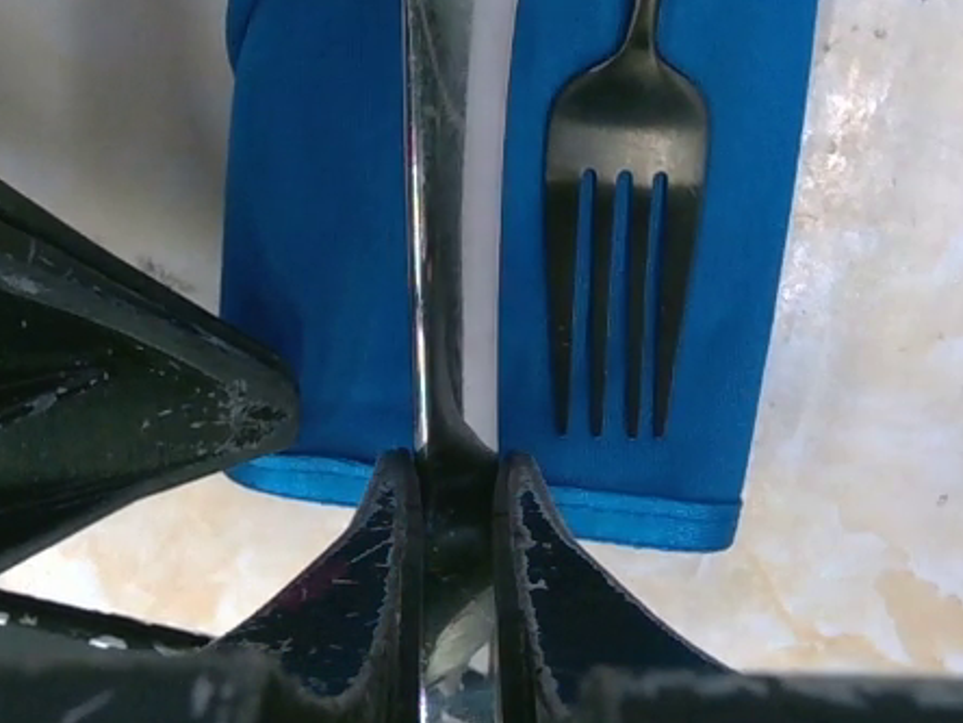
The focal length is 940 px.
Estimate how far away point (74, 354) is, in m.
0.127
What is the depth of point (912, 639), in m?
0.192
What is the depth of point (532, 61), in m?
0.151
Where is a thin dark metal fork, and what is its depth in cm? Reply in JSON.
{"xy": [632, 124], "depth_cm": 15.2}
